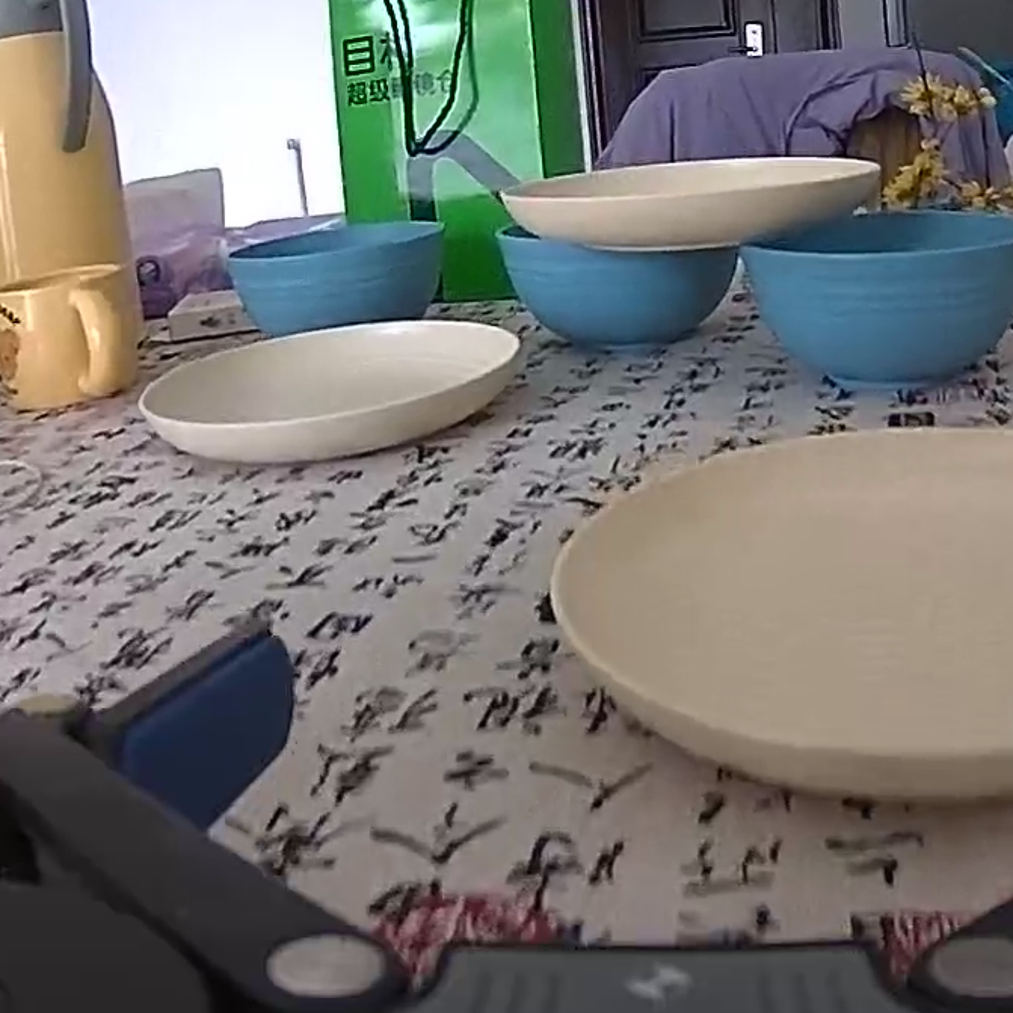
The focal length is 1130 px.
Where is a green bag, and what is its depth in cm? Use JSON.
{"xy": [453, 49], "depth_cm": 80.4}
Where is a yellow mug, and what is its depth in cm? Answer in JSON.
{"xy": [68, 328], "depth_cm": 61.2}
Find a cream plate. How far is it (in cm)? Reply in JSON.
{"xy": [823, 615], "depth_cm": 29.8}
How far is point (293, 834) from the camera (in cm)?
22.5
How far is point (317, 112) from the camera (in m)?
3.008
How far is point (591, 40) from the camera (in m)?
5.024
